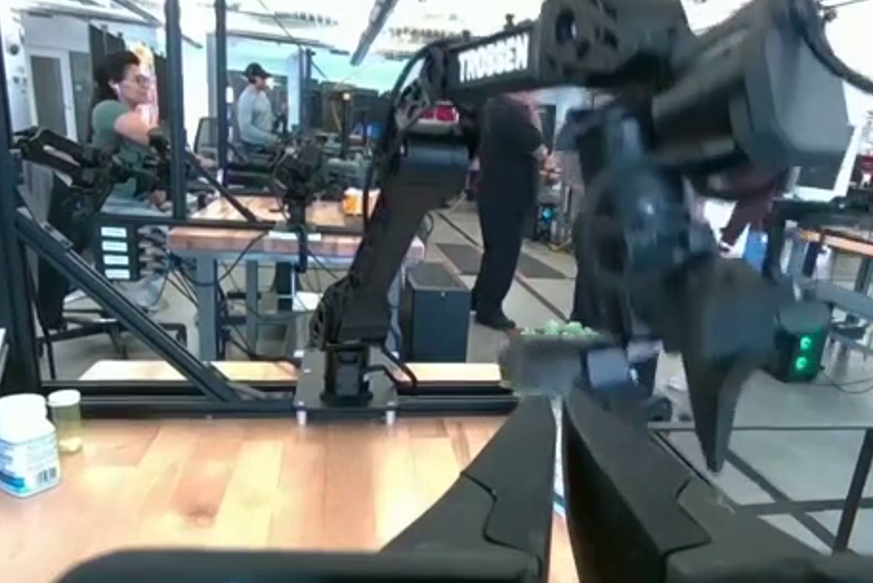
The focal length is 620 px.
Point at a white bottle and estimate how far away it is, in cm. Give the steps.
Pixel: (21, 432)
Opposite edges: (16, 396), (30, 495)
Apparent size = √((30 − 16)² + (495 − 396)²) = 100 px
Real size ≈ 9.1 cm
Depth = focal length × real size ÷ apparent size = 620 × 9.1 ÷ 100 = 56.4 cm
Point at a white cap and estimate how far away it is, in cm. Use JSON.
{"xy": [63, 396], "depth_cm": 61.8}
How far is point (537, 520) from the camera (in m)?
0.07
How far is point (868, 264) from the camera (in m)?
3.42
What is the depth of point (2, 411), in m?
0.54
